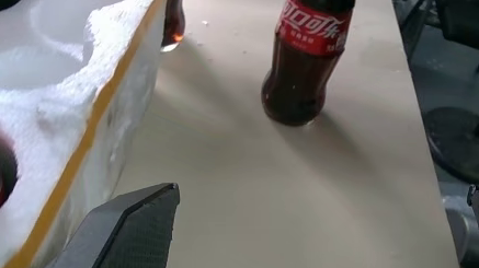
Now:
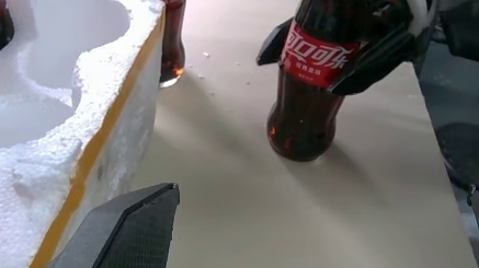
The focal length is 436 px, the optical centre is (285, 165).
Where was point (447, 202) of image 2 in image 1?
[426, 170]
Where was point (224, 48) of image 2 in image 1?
[222, 17]
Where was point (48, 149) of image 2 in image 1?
[67, 92]
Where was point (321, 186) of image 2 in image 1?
[310, 149]
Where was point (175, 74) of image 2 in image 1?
[175, 40]
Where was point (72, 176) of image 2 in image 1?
[88, 117]
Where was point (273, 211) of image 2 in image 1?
[264, 169]
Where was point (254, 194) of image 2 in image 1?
[248, 153]
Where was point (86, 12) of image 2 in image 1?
out of view
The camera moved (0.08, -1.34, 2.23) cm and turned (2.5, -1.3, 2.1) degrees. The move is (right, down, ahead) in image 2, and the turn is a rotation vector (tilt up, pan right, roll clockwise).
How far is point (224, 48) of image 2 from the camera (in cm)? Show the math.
In image 1: (222, 17)
Lens distortion: small
With the camera's turn undone = (222, 17) rotated by (-2.5, 1.3, -2.1) degrees = (228, 41)
Disparity in y = 41 − 48 = -7 px, too small to triangulate
Estimated depth ≈ 40.4 cm
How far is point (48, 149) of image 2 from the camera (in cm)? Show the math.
In image 1: (67, 92)
Lens distortion: small
With the camera's turn undone = (67, 92) rotated by (-2.5, 1.3, -2.1) degrees = (78, 120)
Disparity in x = 78 − 48 = 30 px
Pixels from centre = 78 − 285 = -207 px
Depth = (focal length × move right − pixels from centre × move ahead) / disparity = (436 × 0.08 − (-207) × 2.23) / 30 = (34.88 − (-461.61)) / 30 = 496.49 / 30 = 16.5 cm
